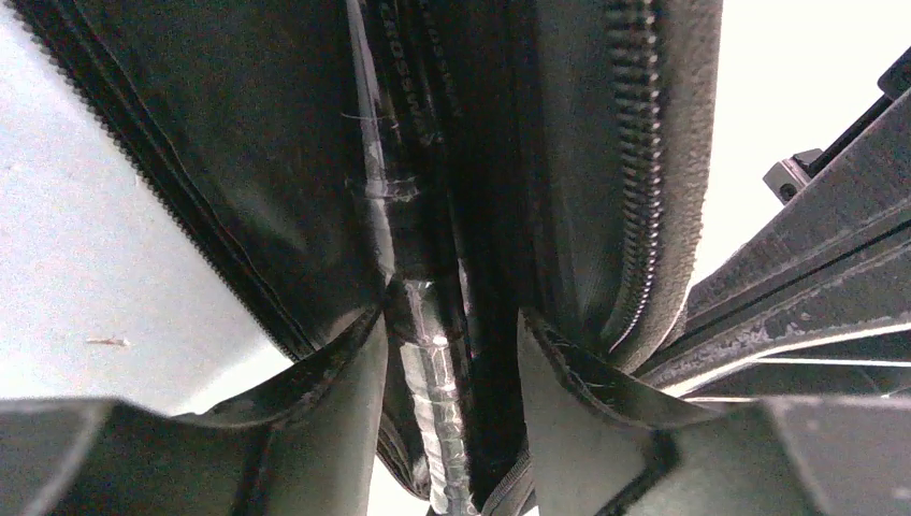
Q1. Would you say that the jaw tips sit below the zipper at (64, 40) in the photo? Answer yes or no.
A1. Yes.

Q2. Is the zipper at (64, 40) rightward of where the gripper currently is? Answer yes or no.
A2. No.

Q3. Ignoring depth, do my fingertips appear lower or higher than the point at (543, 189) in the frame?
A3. Lower.

